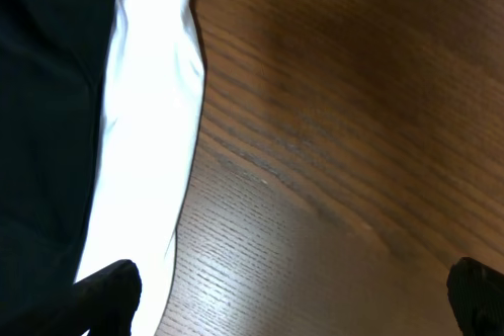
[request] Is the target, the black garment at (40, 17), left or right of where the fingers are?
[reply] left
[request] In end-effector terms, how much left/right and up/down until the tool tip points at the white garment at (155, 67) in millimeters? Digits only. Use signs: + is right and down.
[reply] -89, -34
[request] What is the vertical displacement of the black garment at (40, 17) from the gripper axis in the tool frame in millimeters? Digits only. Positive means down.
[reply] -63
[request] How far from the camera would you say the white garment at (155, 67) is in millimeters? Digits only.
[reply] 209
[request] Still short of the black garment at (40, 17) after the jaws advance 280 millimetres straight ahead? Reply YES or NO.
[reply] NO
